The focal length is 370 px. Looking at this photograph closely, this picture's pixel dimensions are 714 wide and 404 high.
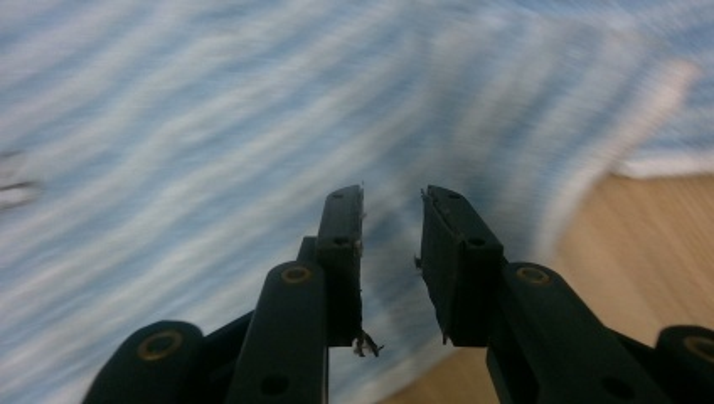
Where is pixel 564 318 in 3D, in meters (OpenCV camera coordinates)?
(0.033, 0.019, 0.058)

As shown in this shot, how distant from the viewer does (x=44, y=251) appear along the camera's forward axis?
0.123 m

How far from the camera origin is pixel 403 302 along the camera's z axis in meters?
0.129

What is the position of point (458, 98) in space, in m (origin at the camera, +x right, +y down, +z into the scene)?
(0.039, -0.039, 0.139)

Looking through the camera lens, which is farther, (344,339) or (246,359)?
(344,339)

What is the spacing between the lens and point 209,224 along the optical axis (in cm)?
12.7

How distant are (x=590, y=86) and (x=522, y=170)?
0.044 metres

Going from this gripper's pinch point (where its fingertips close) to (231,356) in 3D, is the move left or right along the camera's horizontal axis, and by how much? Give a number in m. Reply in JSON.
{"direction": "left", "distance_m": 0.031}

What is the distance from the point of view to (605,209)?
13.6cm

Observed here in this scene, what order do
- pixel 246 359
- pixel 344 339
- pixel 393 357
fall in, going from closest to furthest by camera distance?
1. pixel 246 359
2. pixel 344 339
3. pixel 393 357

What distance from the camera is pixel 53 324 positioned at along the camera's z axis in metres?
0.121

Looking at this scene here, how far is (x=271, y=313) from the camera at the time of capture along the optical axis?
0.061m

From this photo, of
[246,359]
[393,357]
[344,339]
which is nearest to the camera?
[246,359]

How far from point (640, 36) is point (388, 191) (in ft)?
0.395

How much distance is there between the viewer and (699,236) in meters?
0.137

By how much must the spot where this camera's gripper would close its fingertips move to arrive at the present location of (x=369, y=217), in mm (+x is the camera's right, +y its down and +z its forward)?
(-4, -1, 12)

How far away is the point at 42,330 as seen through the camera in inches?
4.75

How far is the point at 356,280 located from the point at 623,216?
0.118 m

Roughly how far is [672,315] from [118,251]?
0.654 feet

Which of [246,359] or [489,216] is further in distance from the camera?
[489,216]

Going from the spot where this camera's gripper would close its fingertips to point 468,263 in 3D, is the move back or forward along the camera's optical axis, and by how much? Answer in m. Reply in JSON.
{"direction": "back", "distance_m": 0.039}

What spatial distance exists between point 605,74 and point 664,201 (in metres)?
0.053

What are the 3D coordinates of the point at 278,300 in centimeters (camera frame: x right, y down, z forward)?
(-1.4, 1.7, 6.4)

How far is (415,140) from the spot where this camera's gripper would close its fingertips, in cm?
4.0

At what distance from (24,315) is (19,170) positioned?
0.049 meters

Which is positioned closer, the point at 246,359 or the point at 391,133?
the point at 246,359

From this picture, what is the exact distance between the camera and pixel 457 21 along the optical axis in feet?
0.465
